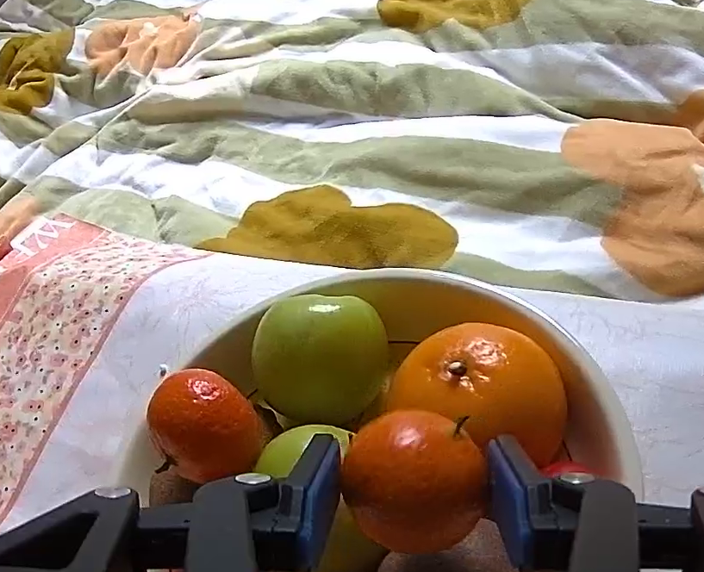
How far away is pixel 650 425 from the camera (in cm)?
22.4

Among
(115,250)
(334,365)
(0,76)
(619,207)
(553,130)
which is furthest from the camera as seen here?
(0,76)

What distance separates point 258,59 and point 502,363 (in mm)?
795

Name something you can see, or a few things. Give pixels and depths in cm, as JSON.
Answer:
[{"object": "bowl", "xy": [613, 422], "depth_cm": 19.4}, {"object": "mandarin", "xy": [413, 479], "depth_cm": 12.7}]

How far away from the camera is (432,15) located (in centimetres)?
79.5

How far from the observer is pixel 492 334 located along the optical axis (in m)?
0.212

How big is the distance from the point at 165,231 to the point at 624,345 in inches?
22.90

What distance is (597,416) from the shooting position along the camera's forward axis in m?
0.200

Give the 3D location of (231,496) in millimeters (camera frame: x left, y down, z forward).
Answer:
(19, 32, 94)

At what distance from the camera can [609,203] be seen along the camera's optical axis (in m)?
0.517

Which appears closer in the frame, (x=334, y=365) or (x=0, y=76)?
(x=334, y=365)

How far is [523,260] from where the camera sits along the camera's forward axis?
516mm

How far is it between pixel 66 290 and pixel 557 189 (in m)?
0.407

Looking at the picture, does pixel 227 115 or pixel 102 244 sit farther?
pixel 227 115

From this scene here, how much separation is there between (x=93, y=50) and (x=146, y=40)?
0.113 meters

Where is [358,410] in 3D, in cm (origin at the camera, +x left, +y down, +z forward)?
(-0.2, 4.7, 24.3)

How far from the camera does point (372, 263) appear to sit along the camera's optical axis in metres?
0.594

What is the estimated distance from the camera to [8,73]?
43.21 inches
